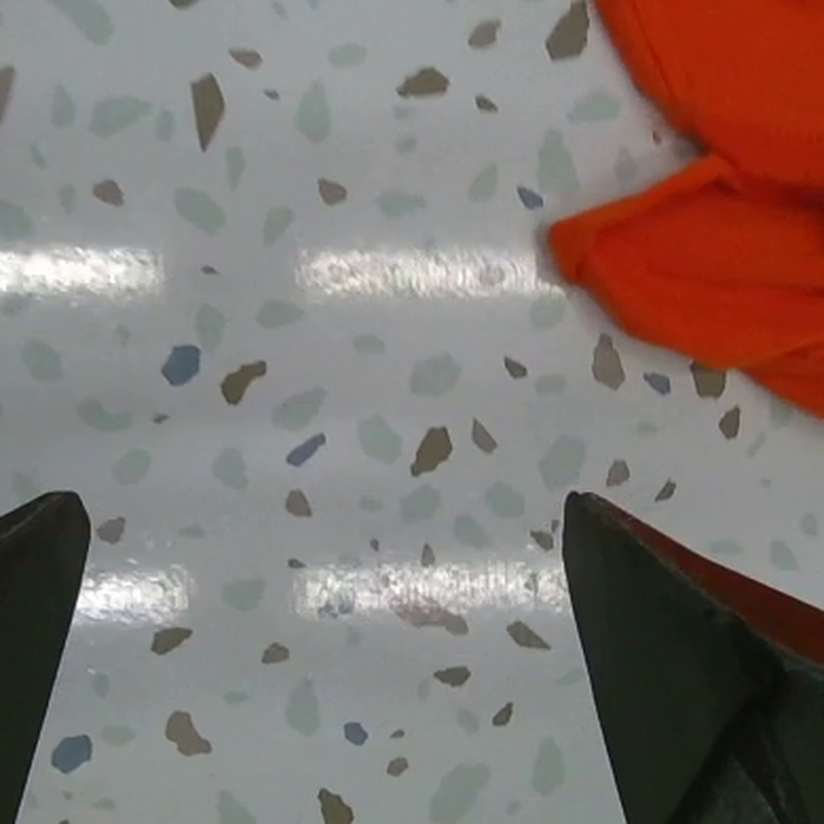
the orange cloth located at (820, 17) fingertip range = 10.9 in
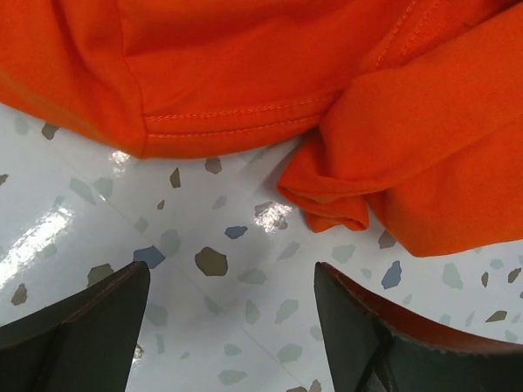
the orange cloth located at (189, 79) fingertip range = 3.3 in
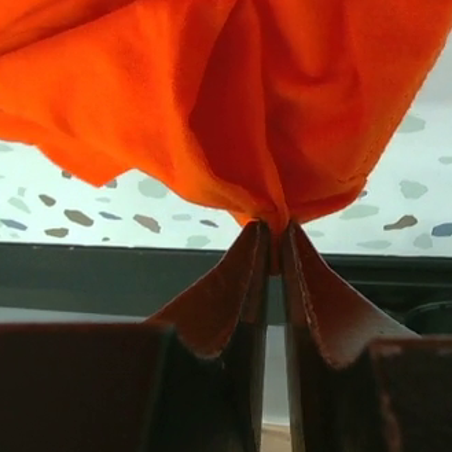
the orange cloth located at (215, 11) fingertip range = 2.5 in
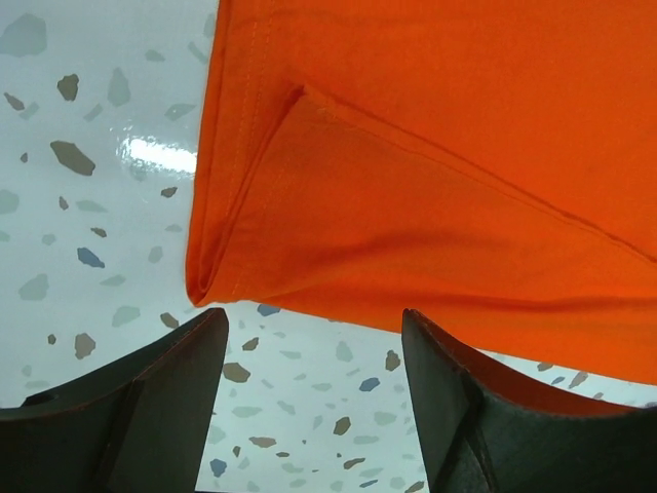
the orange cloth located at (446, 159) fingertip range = 4.8 in
